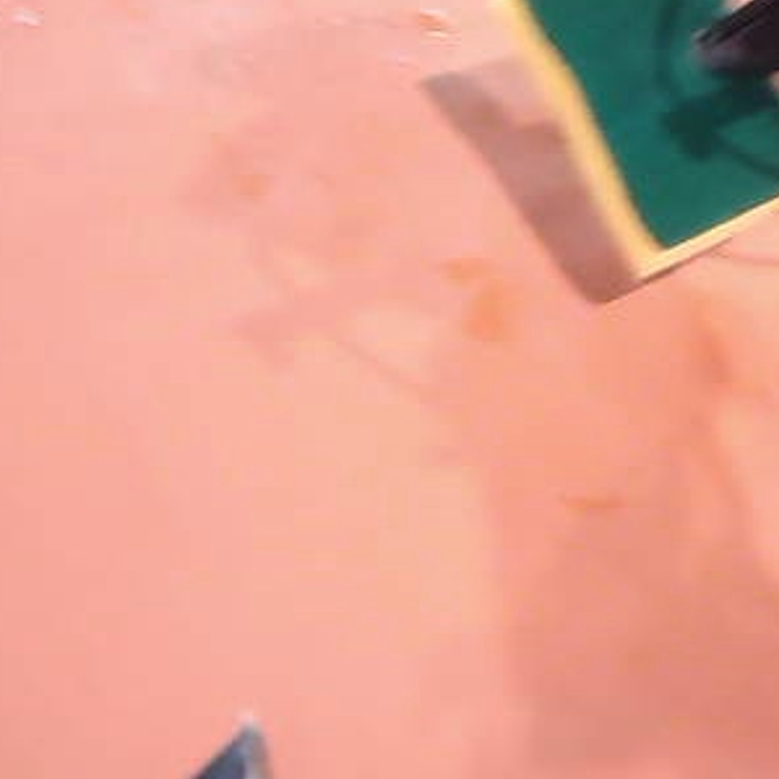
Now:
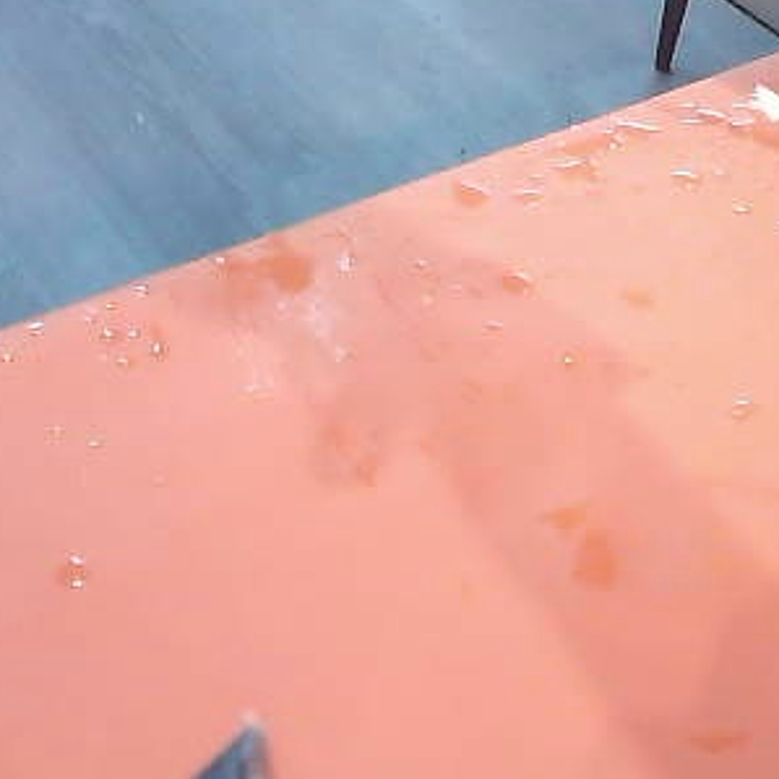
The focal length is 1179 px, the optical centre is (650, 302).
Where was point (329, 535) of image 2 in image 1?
[206, 246]
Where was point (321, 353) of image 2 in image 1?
[214, 57]
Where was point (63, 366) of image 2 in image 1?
out of view
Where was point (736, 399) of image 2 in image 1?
hidden
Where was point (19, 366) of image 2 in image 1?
out of view
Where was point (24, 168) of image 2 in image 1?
out of view
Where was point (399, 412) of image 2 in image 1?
[295, 134]
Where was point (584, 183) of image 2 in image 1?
out of view
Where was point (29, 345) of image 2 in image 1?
out of view
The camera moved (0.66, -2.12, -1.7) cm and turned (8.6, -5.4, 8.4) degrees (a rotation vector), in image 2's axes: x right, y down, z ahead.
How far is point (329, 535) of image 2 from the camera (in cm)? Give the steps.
Same point in image 1: (206, 246)
Lens distortion: small
Without the rotation = (206, 246) rotated by (-8.6, 5.4, -8.4) degrees = (335, 478)
Shift in y = 478 - 535 = -57 px
Pixels from centre = 478 - 302 = 176 px
Depth = (focal length × move down - pixels from centre × move ahead) / shift = (1179 × (-2.12) - 176 × (-1.7)) / (-57) = (-2499.48 - (-299.2)) / (-57) = -2200.28 / (-57) = 38.6 cm
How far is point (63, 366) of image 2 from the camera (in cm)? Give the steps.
Same point in image 1: out of view, so can't triangulate
Depth by eye ≈ 42.9 cm
